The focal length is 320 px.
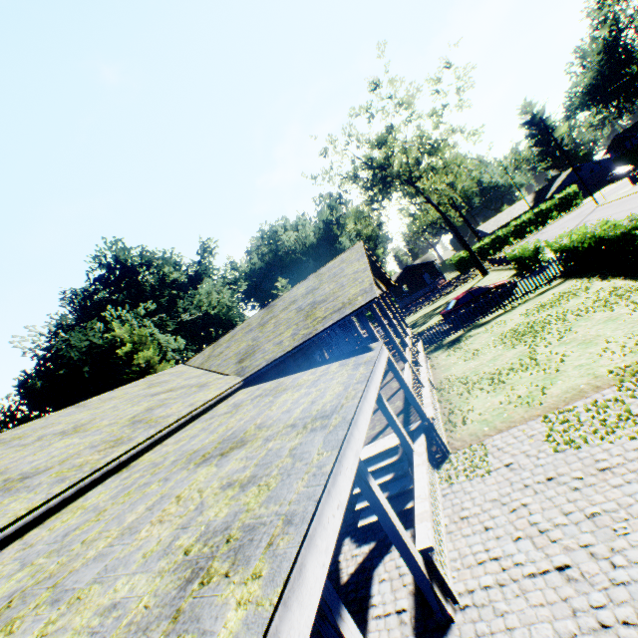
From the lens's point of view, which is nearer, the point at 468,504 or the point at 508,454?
the point at 468,504

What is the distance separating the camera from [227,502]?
2.71 metres

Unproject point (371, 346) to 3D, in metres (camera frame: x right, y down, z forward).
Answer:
(1.26, 0.66, 7.68)

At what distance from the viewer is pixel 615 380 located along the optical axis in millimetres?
7254

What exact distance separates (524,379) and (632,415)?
12.0ft

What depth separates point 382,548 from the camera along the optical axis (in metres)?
6.57

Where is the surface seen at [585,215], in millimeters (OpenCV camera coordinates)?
(29023, -11229, 34719)

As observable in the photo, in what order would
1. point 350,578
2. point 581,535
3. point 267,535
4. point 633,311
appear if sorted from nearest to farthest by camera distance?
point 267,535 < point 581,535 < point 350,578 < point 633,311

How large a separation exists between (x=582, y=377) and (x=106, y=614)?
1006 centimetres

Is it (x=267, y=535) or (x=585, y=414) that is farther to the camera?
(x=585, y=414)

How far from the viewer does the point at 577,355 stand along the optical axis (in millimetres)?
9172

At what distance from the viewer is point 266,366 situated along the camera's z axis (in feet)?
28.6

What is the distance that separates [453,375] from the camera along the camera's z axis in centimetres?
1336

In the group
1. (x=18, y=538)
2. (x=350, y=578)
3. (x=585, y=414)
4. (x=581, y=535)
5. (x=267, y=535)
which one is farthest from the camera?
(x=585, y=414)

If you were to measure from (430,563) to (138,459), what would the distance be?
16.2ft

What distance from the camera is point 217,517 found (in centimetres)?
253

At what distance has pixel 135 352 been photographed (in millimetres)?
30719

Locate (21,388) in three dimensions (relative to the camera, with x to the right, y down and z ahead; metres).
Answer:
(-33.17, 7.72, 35.56)

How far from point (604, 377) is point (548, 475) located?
3390mm

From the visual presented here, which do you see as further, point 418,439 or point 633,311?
point 633,311

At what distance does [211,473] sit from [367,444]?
6.54 meters

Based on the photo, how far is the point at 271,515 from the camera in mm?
2273

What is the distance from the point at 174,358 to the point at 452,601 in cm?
3833
